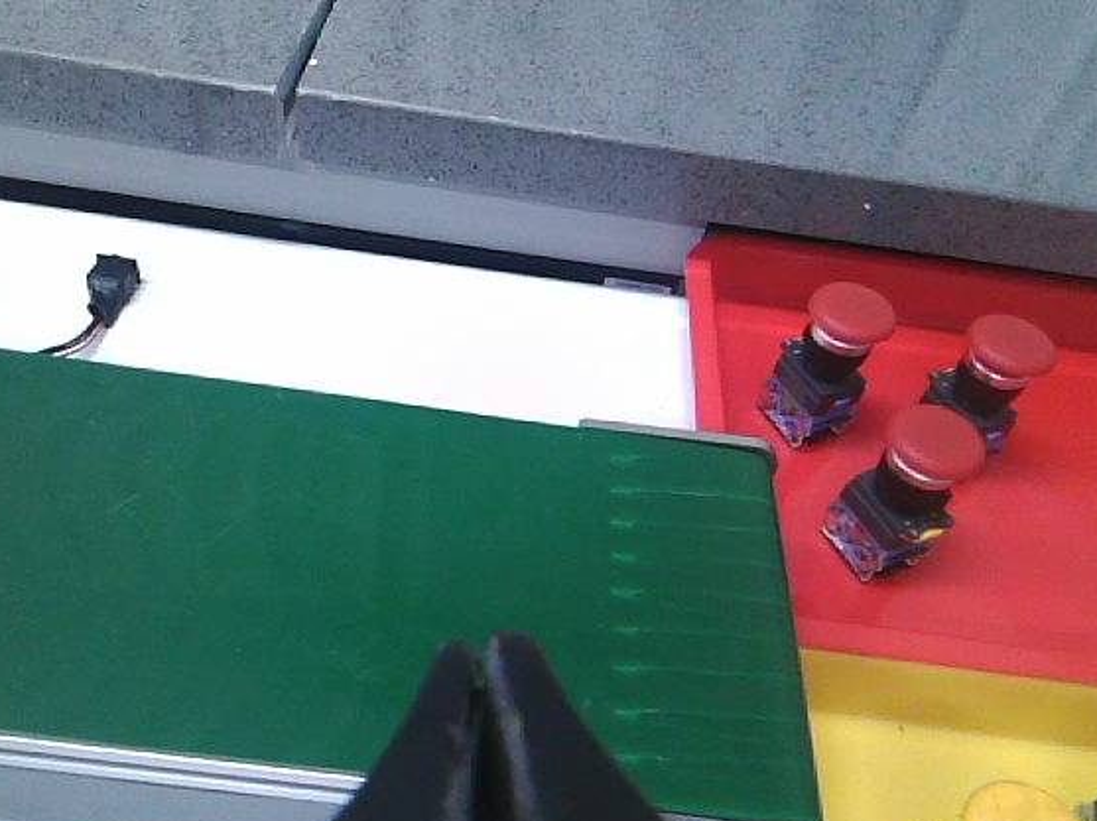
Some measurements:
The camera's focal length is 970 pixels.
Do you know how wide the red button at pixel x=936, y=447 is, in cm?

3.6 centimetres.

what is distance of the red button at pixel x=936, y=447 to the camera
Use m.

0.377 metres.

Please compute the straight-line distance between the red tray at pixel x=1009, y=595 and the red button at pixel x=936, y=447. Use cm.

9.8 centimetres.

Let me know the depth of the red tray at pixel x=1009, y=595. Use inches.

16.8 inches.

